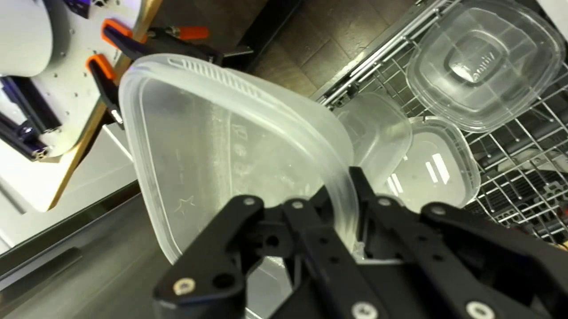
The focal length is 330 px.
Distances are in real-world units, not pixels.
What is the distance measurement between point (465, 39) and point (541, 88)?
0.124m

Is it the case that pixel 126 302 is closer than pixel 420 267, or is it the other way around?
pixel 420 267

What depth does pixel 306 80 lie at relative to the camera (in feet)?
3.897

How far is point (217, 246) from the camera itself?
100 millimetres

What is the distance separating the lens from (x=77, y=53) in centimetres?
45.4

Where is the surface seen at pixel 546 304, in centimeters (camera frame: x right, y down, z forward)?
(7.2, 4.0, 9.0)

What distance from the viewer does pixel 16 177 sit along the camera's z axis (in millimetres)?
624

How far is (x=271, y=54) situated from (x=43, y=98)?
80.4 centimetres

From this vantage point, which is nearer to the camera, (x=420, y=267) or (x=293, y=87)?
(x=420, y=267)

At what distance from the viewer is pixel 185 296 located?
0.081 meters

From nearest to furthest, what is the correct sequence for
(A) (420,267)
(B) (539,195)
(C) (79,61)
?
(A) (420,267), (C) (79,61), (B) (539,195)

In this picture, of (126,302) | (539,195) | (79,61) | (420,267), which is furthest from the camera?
(126,302)

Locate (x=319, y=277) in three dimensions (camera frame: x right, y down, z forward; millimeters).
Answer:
(9, 30, 84)

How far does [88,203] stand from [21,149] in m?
0.638

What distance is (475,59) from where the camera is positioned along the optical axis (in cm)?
44.2

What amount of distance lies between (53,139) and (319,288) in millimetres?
601

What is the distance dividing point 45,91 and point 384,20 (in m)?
0.927

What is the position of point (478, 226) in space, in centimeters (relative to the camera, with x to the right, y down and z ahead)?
(6.6, 2.3, 11.1)

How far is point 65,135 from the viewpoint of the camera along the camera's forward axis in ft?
1.729

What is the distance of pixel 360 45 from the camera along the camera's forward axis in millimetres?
1085

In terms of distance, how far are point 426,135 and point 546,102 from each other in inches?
6.88

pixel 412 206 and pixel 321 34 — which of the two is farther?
pixel 321 34

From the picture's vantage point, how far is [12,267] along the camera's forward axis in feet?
2.568
